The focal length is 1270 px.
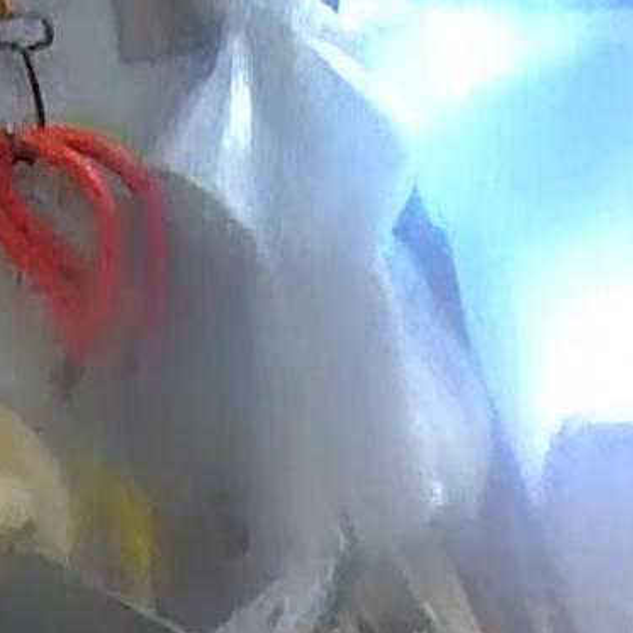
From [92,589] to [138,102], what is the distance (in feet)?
0.77

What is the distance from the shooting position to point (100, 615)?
543 millimetres

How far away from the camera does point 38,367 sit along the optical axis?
1.989 feet

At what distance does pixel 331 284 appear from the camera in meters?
0.82

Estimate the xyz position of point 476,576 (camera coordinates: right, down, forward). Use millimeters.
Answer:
(164, 269, 1312)

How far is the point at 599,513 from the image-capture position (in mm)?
1338

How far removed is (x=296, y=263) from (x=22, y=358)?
227 mm

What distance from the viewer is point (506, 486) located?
129.0 centimetres

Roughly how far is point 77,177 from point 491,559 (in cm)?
89.2

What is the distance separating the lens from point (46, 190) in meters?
0.52

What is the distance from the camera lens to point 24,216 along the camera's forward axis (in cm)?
53.2

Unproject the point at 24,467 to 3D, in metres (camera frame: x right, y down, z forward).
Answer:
(-0.124, 0.064, 0.533)

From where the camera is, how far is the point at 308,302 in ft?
2.71

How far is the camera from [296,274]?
31.05 inches

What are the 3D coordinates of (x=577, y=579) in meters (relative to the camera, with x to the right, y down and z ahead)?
(0.275, 0.278, 1.346)
